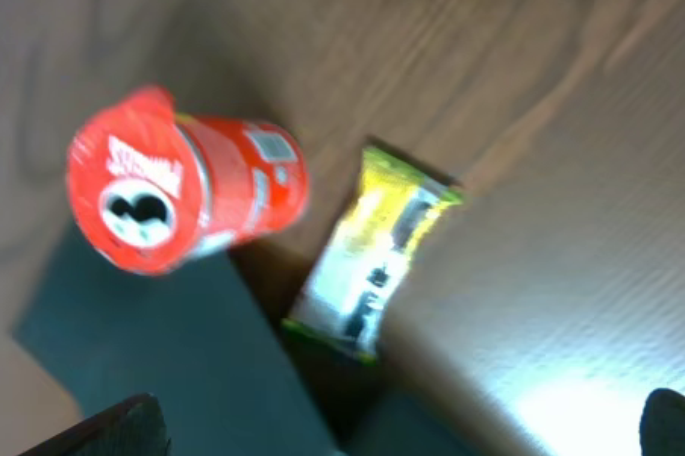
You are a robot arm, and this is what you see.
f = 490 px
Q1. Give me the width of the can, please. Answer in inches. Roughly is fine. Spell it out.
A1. Three inches.

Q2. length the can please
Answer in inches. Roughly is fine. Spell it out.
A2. Four inches.

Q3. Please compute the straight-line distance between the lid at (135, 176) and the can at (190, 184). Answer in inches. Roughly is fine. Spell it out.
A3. One inch.

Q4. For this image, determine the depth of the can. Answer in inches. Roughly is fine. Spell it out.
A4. Eight inches.

